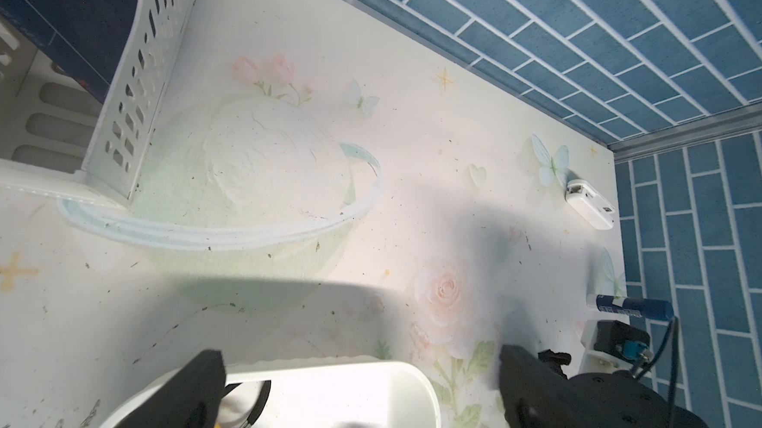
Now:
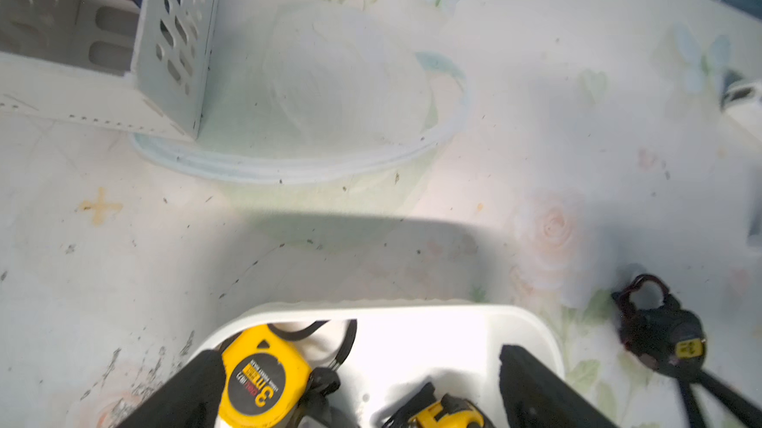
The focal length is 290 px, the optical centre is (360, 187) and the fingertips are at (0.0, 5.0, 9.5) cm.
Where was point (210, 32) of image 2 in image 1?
[156, 113]
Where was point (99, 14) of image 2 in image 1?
[44, 88]
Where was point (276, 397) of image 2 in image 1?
out of view
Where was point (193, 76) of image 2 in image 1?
[134, 154]
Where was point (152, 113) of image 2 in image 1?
[90, 193]
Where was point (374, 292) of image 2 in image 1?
[290, 351]
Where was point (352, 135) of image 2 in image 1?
[280, 209]
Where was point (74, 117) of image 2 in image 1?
out of view
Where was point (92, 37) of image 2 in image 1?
[33, 108]
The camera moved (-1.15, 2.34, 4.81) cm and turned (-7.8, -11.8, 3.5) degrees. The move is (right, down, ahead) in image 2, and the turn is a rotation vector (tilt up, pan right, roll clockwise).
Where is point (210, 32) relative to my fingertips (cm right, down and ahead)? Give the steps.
In image 1: (156, 113)
Lens distortion: small
With the camera's turn undone = (156, 113) rotated by (7.8, 11.8, -3.5) degrees = (224, 90)
Disparity in y = 90 - 32 = 58 px
Pixels from centre = 90 - 187 = -97 px
Depth = (focal length · move down - pixels from centre · move ahead) / disparity = (290 · 2.34 - (-97) · 4.81) / 58 = (678.6 - (-466.57)) / 58 = 1145.17 / 58 = 19.7 cm
Right of the camera ≈ -10.1 cm
Down from the camera ≈ -9.9 cm
Offset = (right, down, depth) - fingertips = (-10.1, -9.9, 19.7) - (0.0, 5.0, 9.5) = (-10.1, -14.9, 10.2) cm
Would closing now pinch that exact spot? no
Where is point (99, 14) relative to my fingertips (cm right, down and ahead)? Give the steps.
In image 1: (44, 88)
Lens distortion: small
With the camera's turn undone = (44, 88) rotated by (7.8, 11.8, -3.5) degrees = (136, 79)
Disparity in y = 79 - 14 = 65 px
Pixels from centre = 79 - 187 = -108 px
Depth = (focal length · move down - pixels from centre · move ahead) / disparity = (290 · 2.34 - (-108) · 4.81) / 65 = (678.6 - (-519.48)) / 65 = 1198.08 / 65 = 18.4 cm
Right of the camera ≈ -16.5 cm
Down from the camera ≈ -10.4 cm
Offset = (right, down, depth) - fingertips = (-16.5, -10.4, 18.4) - (0.0, 5.0, 9.5) = (-16.5, -15.4, 8.9) cm
Would closing now pinch that exact spot? no
